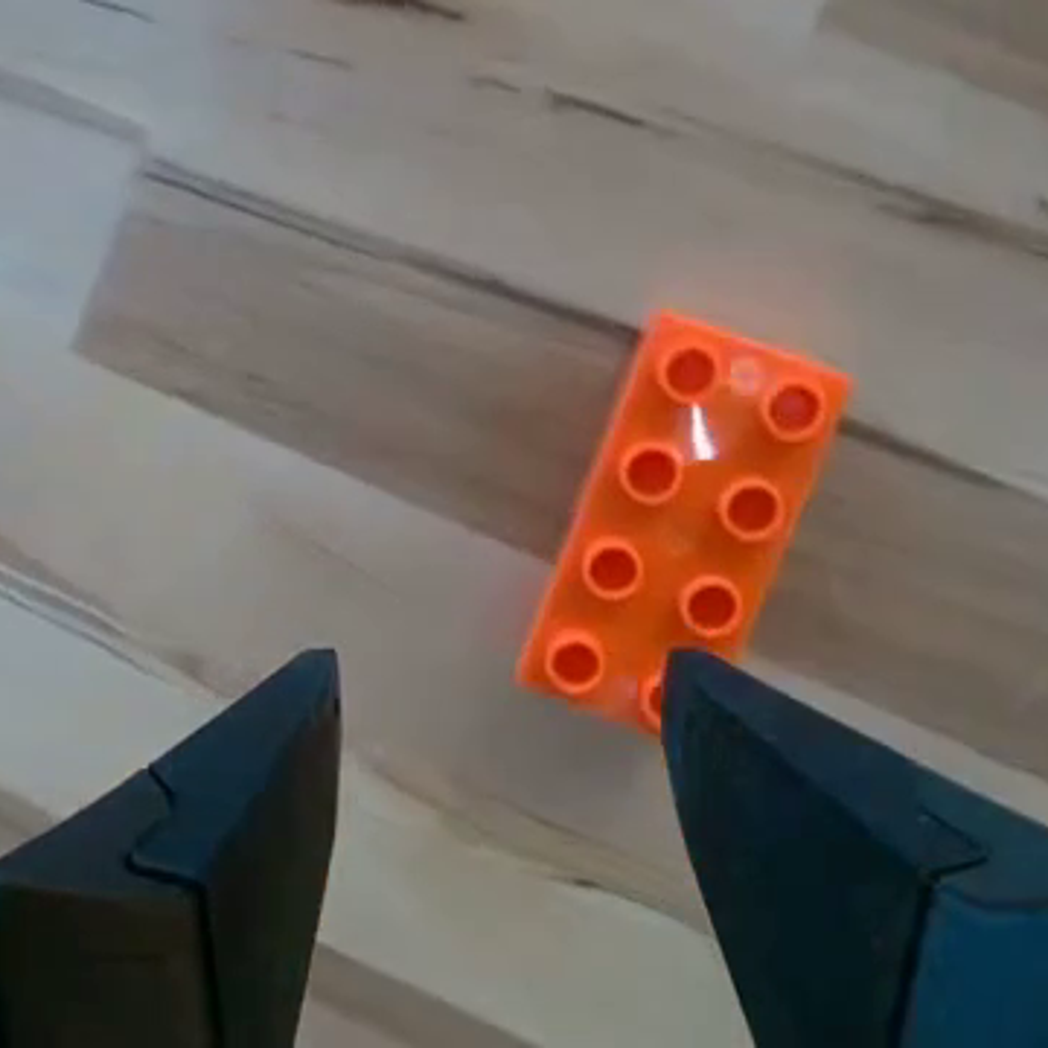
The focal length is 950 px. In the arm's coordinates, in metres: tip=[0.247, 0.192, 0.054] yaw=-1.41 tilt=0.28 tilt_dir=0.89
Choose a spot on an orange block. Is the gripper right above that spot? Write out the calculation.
Orange block: at (685, 525)
Where the gripper would land: (538, 603)
Gap right in the image ≈ 0.022 m
Gap up in the image ≈ 0.013 m
Image right, in the arm's axes = (cos(yaw), sin(yaw)) = (cos(-1.41), sin(-1.41)) = (0.160, -0.987)
Image up, in the arm's axes = (-sin(yaw), cos(yaw)) = (0.987, 0.160)
Move = gap right · image right + gap up · image up = 0.022 · (0.160, -0.987) + 0.013 · (0.987, 0.160) = (0.016, -0.020) m
New position = tip + move = (0.247, 0.192) + (0.016, -0.020) = (0.263, 0.172) m
Length of the move = √(0.016² + (-0.020)²) = 0.026 m
Lined up (within 0.02 m)? 0.026 ≥ 0.02, so no
